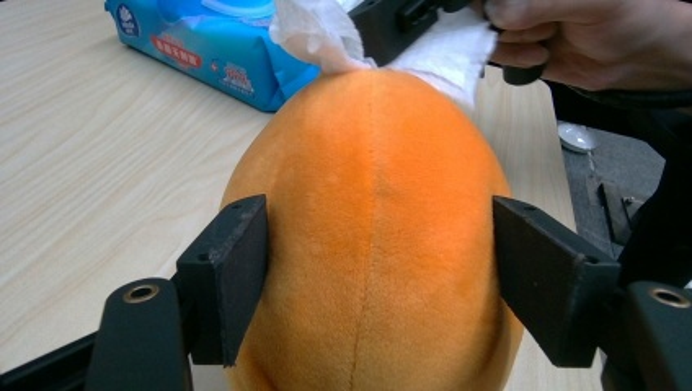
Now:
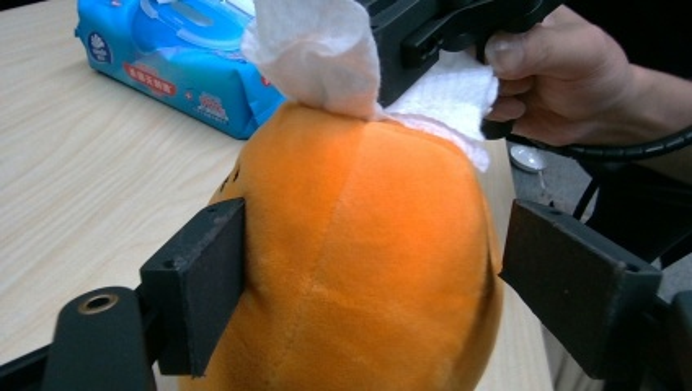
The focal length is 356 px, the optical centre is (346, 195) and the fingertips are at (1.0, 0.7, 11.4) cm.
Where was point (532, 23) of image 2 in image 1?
out of view
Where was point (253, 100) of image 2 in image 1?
[279, 69]
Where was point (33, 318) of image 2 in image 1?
[59, 288]
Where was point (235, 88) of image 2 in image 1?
[260, 57]
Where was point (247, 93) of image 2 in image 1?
[272, 62]
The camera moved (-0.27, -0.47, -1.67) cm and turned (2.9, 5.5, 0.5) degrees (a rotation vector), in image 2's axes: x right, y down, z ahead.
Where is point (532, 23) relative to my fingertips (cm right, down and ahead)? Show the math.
Match in image 1: out of view, so can't triangulate
Depth ≈ 13.0 cm
Right of the camera ≈ 6.9 cm
Down from the camera ≈ -6.4 cm
Offset = (right, down, depth) − fingertips = (6.9, -6.4, 13.0) − (1.0, 0.7, 11.4) = (5.9, -7.1, 1.6) cm
If I closed now, would that point be between the fingertips? no
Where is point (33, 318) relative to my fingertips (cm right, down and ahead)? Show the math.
Match in image 1: (59, 288)
Lens distortion: small
Corrected for the turn = (59, 288) rotated by (-2.9, -5.5, -0.5) degrees = (-7, 320)
Parallax in x = -7 − 33 = -40 px
Pixels from centre = -7 − 346 = -353 px
Depth = (focal length × move right − pixels from centre × move ahead) ÷ parallax = (356 × (-0.27) − (-353) × (-1.67)) ÷ (-40) = (-96.12 − 589.51) ÷ (-40) = -685.63 ÷ (-40) = 17.1 cm
Right of the camera ≈ -15.2 cm
Down from the camera ≈ 6.0 cm
Offset = (right, down, depth) − fingertips = (-15.2, 6.0, 17.1) − (1.0, 0.7, 11.4) = (-16.2, 5.3, 5.7) cm
If I closed now, would that point be between the fingertips? no
